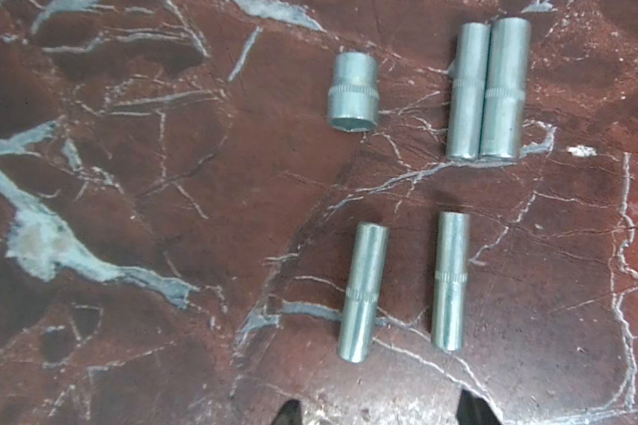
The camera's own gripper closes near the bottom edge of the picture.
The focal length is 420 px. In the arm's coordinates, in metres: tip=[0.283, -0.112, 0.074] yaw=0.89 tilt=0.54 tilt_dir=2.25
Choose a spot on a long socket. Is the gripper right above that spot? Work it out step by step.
Long socket: at (365, 280)
Spot straight below the gripper: (364, 340)
Gap right in the image ≈ -0.001 m
Gap up in the image ≈ 0.020 m
Image right, in the arm's axes = (cos(yaw), sin(yaw)) = (cos(0.89), sin(0.89)) = (0.629, 0.777)
Image up, in the arm's axes = (-sin(yaw), cos(yaw)) = (-0.777, 0.629)
Move = gap right · image right + gap up · image up = -0.001 · (0.629, 0.777) + 0.020 · (-0.777, 0.629) = (-0.016, 0.012) m
New position = tip + move = (0.283, -0.112) + (-0.016, 0.012) = (0.267, -0.100) m
Distance to move = √((-0.016)² + 0.012²) = 0.02000 m
Lined up (within 0.02 m)? 0.02000 ≥ 0.02, so no
